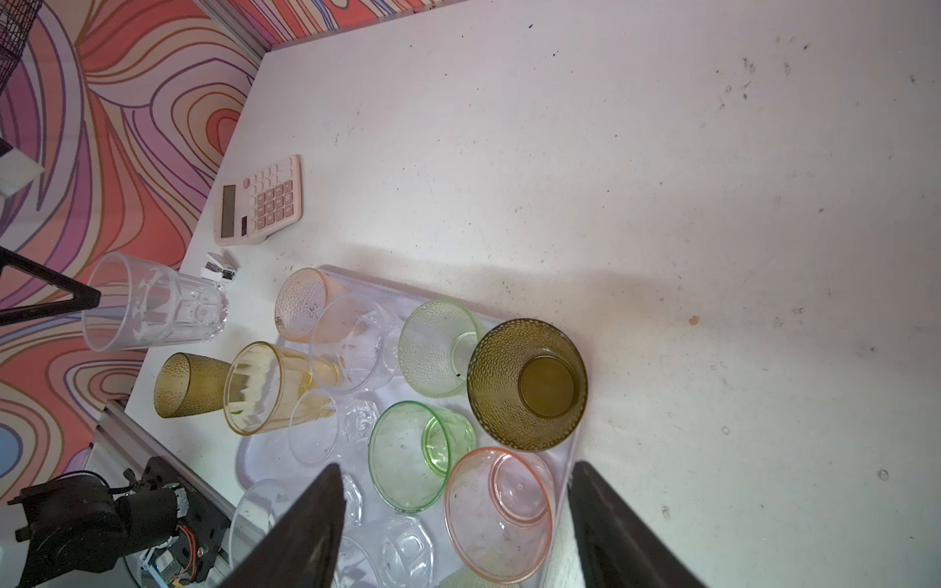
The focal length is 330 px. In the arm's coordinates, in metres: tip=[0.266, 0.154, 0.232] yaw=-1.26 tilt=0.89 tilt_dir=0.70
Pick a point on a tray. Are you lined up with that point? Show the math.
Tray: at (266, 460)
Spot straight below the gripper: (532, 445)
Offset right in the picture ≈ -0.351 m
Offset up in the picture ≈ -0.033 m
Picture right, in the arm's axes = (cos(yaw), sin(yaw)) = (cos(-1.26), sin(-1.26)) = (0.306, -0.952)
Picture up, in the arm's axes = (-sin(yaw), cos(yaw)) = (0.952, 0.306)
Move = offset right × picture right + offset up × picture up = -0.351 × (0.306, -0.952) + (-0.033) × (0.952, 0.306) = (-0.139, 0.324) m
Target = tip + move = (0.266, 0.154) + (-0.139, 0.324) = (0.127, 0.478) m
Distance to move = √((-0.139)² + 0.324²) = 0.353 m
Lined up (within 0.02 m)? 0.353 ≥ 0.02, so no
